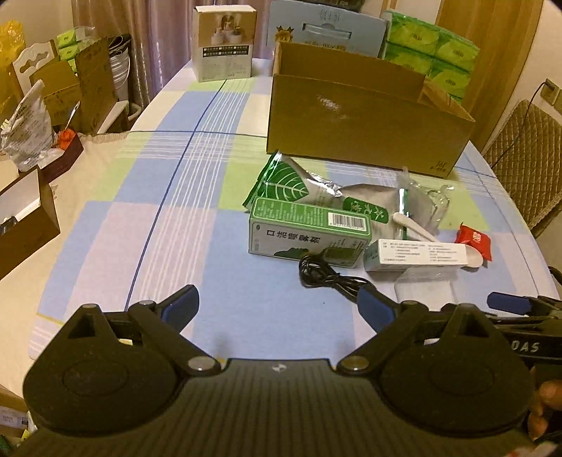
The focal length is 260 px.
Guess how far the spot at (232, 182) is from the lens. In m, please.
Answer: 0.357 m
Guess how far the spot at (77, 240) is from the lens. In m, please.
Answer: 0.267 m
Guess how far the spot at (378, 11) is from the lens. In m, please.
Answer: 0.662 m
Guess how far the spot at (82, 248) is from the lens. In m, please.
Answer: 0.264 m
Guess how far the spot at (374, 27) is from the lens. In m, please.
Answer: 0.471 m
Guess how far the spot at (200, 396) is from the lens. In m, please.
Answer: 0.049 m
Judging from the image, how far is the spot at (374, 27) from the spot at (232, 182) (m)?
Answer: 0.525 m
